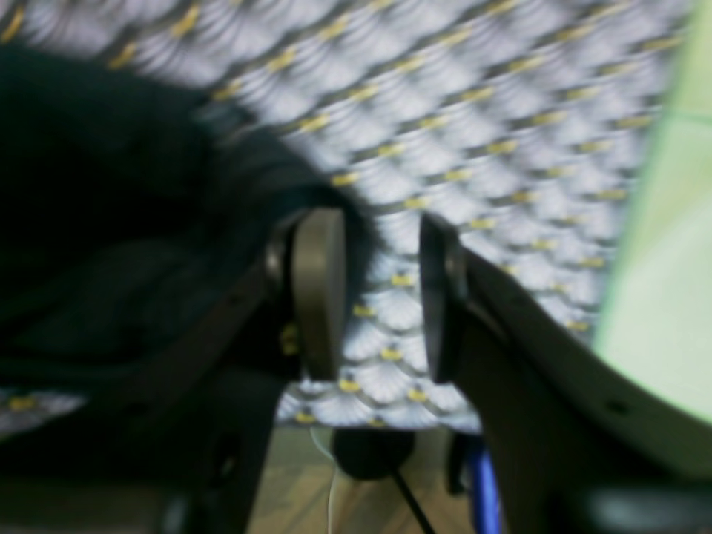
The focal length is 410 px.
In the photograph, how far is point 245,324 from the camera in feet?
0.25

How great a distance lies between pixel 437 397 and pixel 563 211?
0.402ft

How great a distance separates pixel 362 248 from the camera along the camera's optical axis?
0.634ft

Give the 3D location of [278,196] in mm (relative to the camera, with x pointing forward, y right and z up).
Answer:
(166, -31, 29)

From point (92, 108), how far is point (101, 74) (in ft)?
0.04

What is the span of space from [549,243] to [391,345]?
10.3cm

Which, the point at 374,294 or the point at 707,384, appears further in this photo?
the point at 707,384

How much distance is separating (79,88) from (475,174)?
6.64 inches

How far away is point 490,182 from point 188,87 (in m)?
0.14

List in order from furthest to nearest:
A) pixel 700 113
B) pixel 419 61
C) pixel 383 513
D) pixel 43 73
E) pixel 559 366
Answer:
1. pixel 383 513
2. pixel 700 113
3. pixel 419 61
4. pixel 43 73
5. pixel 559 366

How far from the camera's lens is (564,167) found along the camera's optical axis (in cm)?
21.1

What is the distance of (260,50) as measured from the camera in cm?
16.8

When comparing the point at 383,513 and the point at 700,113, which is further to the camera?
the point at 383,513

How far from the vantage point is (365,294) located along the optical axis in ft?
0.65

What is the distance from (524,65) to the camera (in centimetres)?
19.6

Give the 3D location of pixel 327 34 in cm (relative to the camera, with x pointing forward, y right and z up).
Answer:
(17.3, -1.2, 9.9)

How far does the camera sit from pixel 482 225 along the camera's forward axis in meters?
0.21

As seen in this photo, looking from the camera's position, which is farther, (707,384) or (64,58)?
(707,384)

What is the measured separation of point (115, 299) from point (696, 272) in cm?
33.4

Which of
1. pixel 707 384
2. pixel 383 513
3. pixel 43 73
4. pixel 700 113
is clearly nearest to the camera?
pixel 43 73

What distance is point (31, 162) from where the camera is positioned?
0.509ft

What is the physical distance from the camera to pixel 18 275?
161 mm

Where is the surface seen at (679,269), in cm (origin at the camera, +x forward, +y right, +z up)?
(25.1, 21.1, -0.2)
